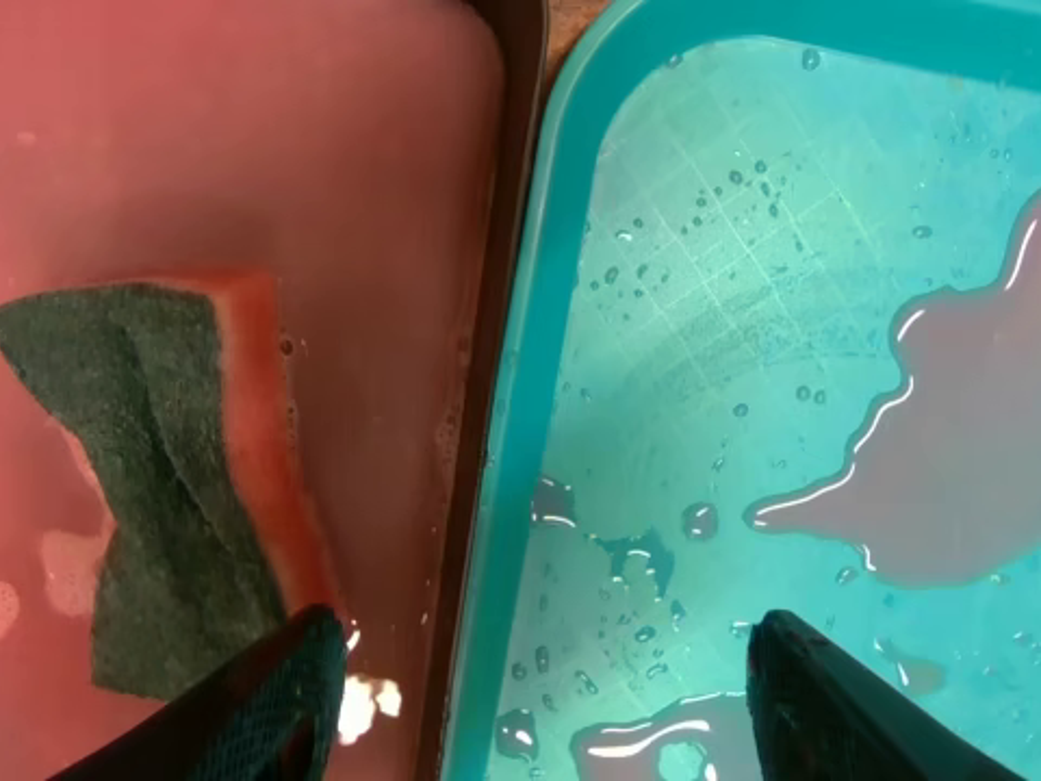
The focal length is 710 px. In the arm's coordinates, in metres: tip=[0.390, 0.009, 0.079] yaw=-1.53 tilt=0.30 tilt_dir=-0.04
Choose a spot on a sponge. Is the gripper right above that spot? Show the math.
Sponge: pixel (144, 356)
Where the gripper would land: (537, 476)
Error right in the image ≈ -0.080 m
Error up in the image ≈ 0.032 m
Image right, in the arm's axes = (cos(yaw), sin(yaw)) = (cos(-1.53), sin(-1.53)) = (0.041, -0.999)
Image up, in the arm's axes = (-sin(yaw), cos(yaw)) = (0.999, 0.041)
Move = error right · image right + error up · image up = -0.080 · (0.041, -0.999) + 0.032 · (0.999, 0.041) = (0.029, 0.081) m
Goal = tip + move = (0.390, 0.009) + (0.029, 0.081) = (0.419, 0.090) m
Distance to move = √(0.029² + 0.081²) = 0.086 m
Lined up (within 0.02 m)? 0.086 ≥ 0.02, so no
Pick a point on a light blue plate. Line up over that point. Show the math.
Light blue plate: pixel (905, 109)
Where the gripper would land: (537, 476)
Error right in the image ≈ 0.085 m
Error up in the image ≈ 0.090 m
Image right, in the arm's axes = (cos(yaw), sin(yaw)) = (cos(-1.53), sin(-1.53)) = (0.041, -0.999)
Image up, in the arm's axes = (-sin(yaw), cos(yaw)) = (0.999, 0.041)
Move = error right · image right + error up · image up = 0.085 · (0.041, -0.999) + 0.090 · (0.999, 0.041) = (0.093, -0.081) m
Goal = tip + move = (0.390, 0.009) + (0.093, -0.081) = (0.483, -0.072) m
Distance to move = √(0.093² + (-0.081)²) = 0.123 m
Lined up before moving (within 0.02 m)? 0.123 ≥ 0.02, so no
